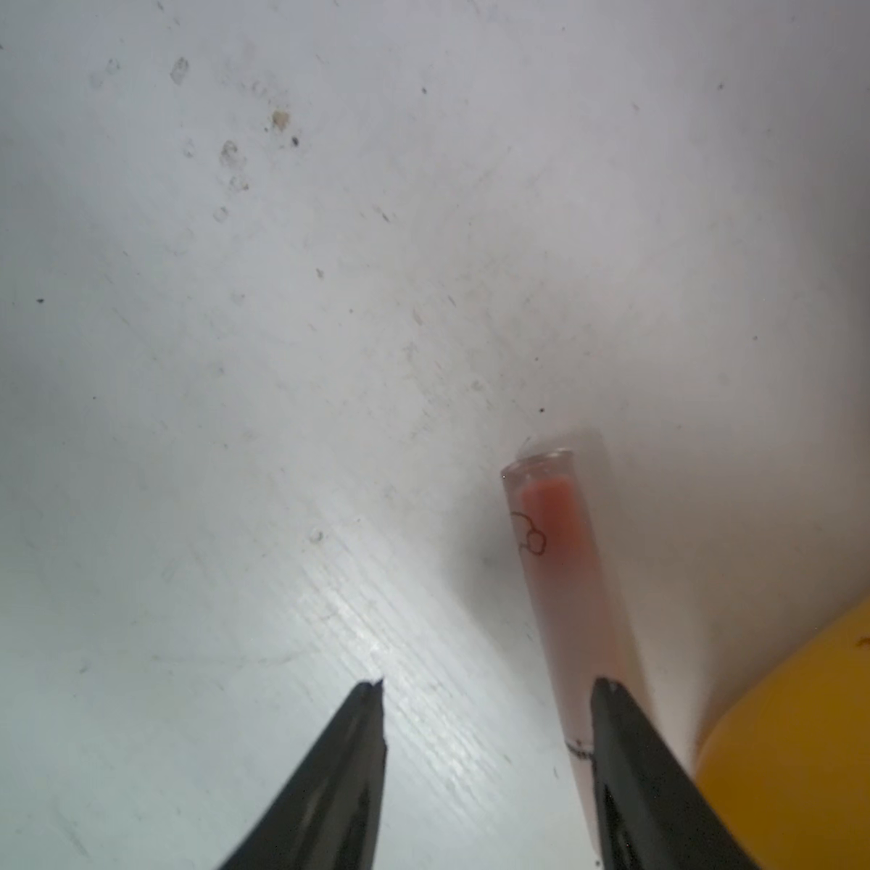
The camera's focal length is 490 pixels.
Give the straight-line distance between the pink translucent tube at pixel (560, 554) and the tool tip. A rough figure will do.
=> 4 centimeters
